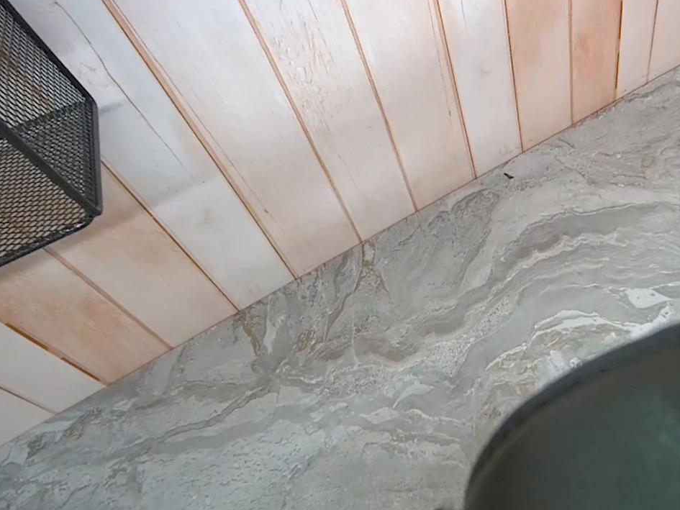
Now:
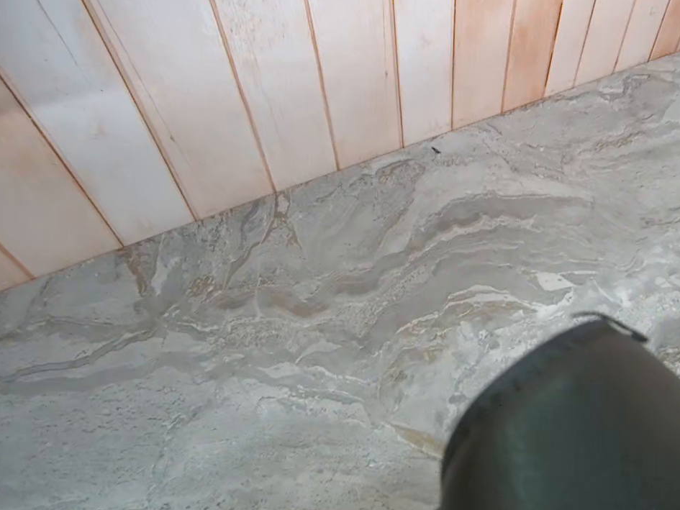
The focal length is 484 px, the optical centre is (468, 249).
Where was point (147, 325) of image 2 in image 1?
[263, 382]
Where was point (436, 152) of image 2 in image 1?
[509, 178]
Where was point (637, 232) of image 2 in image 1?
out of view
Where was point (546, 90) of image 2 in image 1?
[617, 91]
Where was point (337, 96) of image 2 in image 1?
[405, 143]
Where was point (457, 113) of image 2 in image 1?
[525, 134]
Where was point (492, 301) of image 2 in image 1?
[581, 326]
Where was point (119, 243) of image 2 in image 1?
[234, 309]
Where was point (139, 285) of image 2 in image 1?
[254, 346]
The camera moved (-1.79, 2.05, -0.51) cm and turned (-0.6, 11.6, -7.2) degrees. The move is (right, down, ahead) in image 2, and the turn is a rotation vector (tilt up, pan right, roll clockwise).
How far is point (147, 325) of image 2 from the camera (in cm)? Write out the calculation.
Match in image 1: (263, 382)
Lens distortion: small, but non-square pixels can throw off triangulation
Depth ≈ 40.0 cm
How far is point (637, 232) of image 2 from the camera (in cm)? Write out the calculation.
Match in image 1: out of view, so can't triangulate
Depth ≈ 49.4 cm
